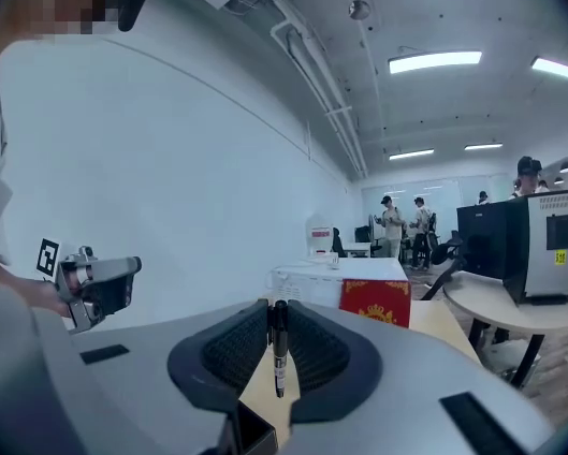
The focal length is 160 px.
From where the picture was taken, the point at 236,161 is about 104.6cm away.
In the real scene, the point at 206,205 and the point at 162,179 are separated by 27.3cm, point to point.
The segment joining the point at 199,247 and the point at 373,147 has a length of 584.5cm.
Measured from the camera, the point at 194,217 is 78.0cm away.
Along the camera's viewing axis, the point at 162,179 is 63.1cm out.
